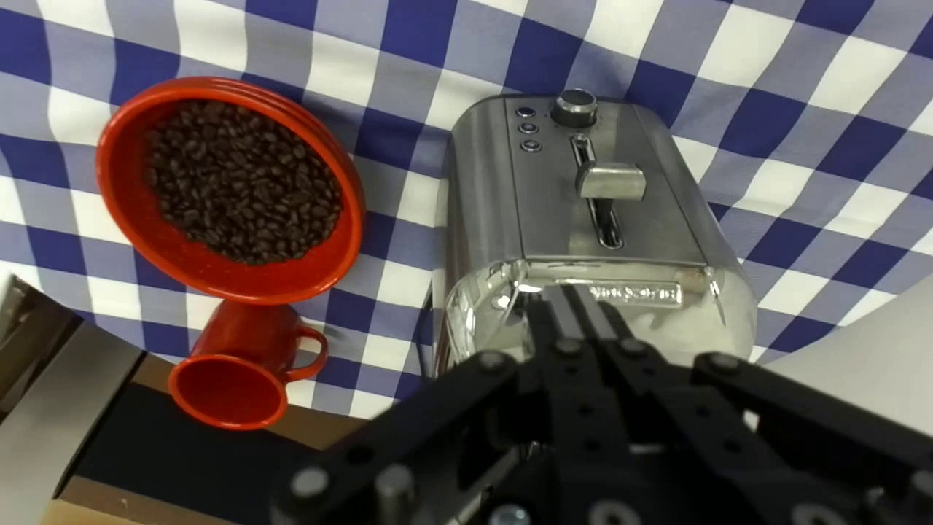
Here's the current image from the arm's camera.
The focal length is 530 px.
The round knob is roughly 2.4 centimetres across.
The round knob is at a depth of 31.0 centimetres.
